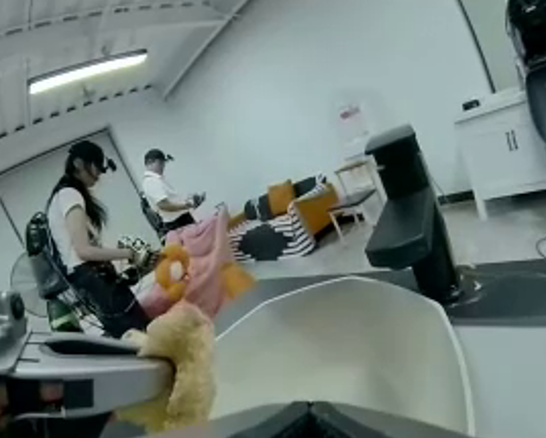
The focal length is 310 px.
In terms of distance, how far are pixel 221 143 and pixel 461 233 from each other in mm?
3457

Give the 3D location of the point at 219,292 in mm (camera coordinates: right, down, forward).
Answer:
(-332, 438, 1817)

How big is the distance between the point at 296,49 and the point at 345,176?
1474mm

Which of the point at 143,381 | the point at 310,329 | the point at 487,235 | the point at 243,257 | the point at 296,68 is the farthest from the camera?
the point at 243,257

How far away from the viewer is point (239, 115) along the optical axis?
13.153 ft

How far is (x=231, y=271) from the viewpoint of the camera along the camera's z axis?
1.919 m

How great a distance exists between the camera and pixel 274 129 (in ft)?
12.205

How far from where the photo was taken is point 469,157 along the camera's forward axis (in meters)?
1.945

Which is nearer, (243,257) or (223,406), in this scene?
(223,406)

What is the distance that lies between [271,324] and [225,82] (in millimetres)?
4134

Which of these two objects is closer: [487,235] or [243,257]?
[487,235]

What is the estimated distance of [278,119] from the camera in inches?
142.66

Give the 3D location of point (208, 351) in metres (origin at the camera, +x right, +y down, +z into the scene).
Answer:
(-0.045, 0.087, 0.193)

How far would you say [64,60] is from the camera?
2895mm

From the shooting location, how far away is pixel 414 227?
0.642 ft

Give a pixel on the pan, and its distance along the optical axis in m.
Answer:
(347, 347), 0.336 m

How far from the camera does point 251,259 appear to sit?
149.43 inches

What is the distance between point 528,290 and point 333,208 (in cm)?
274.6
